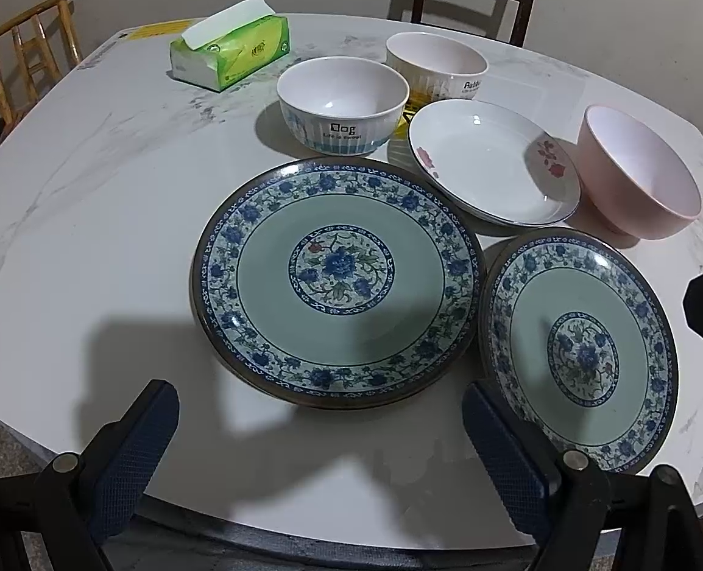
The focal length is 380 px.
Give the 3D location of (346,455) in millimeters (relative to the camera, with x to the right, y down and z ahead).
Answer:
(-2, 99, 203)

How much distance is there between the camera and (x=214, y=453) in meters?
0.196

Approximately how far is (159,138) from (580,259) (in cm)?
41.9

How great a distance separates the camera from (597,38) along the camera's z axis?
2.884ft

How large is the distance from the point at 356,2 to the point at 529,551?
1.295 m

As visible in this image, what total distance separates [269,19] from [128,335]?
0.404m

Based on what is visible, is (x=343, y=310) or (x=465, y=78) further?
(x=465, y=78)

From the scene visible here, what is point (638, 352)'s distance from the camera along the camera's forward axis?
237 mm

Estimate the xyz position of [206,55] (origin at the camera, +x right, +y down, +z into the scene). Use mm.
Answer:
(-160, -262, 344)

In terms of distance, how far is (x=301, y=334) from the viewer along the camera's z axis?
9.17 inches

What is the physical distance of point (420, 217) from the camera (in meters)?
0.280

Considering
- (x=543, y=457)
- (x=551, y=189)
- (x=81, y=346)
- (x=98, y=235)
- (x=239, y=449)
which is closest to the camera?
(x=543, y=457)

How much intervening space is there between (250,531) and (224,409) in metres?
0.080

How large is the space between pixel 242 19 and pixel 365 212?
1.032ft

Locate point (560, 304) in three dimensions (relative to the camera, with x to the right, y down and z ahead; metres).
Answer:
(0.159, 0.015, 0.254)

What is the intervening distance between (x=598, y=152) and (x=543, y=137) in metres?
0.091

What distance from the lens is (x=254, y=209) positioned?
272mm

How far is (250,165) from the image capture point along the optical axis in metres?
0.316

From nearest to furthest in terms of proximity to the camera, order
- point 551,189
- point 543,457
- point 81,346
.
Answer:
1. point 543,457
2. point 81,346
3. point 551,189

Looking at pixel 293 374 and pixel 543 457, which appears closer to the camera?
pixel 543 457

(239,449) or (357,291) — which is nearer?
(239,449)

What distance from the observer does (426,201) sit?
0.282 metres

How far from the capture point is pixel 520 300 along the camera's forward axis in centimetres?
24.9
